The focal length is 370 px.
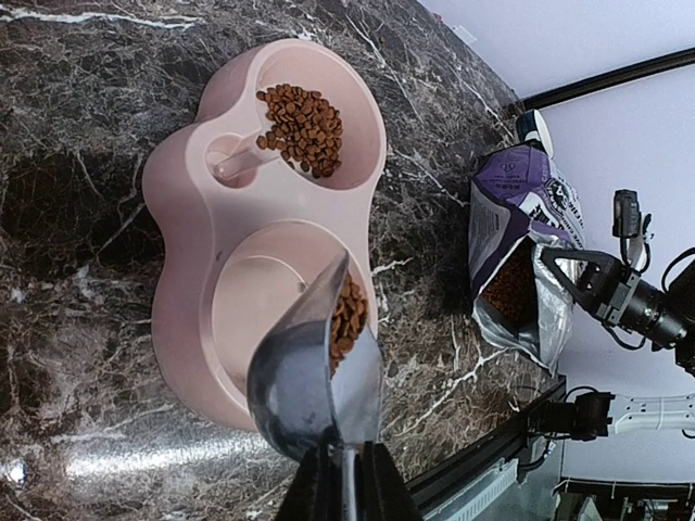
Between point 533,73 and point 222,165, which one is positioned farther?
point 533,73

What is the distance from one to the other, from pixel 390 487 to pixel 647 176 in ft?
3.165

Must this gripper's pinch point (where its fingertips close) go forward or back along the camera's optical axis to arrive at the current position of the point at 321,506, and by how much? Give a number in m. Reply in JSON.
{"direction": "back", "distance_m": 0.031}

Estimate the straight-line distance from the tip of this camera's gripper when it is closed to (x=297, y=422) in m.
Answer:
0.017

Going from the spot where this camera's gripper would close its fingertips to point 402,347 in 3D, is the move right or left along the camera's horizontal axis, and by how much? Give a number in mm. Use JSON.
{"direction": "right", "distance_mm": 62}

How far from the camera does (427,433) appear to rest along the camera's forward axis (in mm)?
375

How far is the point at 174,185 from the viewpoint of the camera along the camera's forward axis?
197 mm

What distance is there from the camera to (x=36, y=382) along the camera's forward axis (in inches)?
6.09

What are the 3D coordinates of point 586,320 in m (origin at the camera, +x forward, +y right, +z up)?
(0.760, 0.605, -0.143)

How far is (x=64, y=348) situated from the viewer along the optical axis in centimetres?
17.0

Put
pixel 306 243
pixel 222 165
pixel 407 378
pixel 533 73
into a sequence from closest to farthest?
pixel 222 165
pixel 306 243
pixel 407 378
pixel 533 73

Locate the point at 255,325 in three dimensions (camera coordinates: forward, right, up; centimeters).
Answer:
(25.6, -5.8, -4.5)

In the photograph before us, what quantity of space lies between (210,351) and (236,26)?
10.72 inches

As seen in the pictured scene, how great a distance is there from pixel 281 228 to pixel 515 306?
379 mm

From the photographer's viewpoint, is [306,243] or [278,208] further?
[306,243]

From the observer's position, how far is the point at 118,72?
0.677 ft

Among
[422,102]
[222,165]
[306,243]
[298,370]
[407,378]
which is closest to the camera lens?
[298,370]

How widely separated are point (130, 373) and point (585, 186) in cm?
98.5

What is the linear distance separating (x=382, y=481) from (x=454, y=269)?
404mm

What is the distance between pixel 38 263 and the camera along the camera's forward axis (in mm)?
166

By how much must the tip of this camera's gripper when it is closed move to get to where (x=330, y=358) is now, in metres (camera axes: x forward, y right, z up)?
(0.022, -0.005, 0.024)

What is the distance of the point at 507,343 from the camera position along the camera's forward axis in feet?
1.221

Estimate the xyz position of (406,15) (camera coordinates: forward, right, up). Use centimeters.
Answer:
(48.5, 10.6, 38.1)

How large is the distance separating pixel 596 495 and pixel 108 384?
1.019 meters

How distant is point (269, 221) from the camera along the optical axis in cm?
22.0

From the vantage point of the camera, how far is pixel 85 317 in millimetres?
182
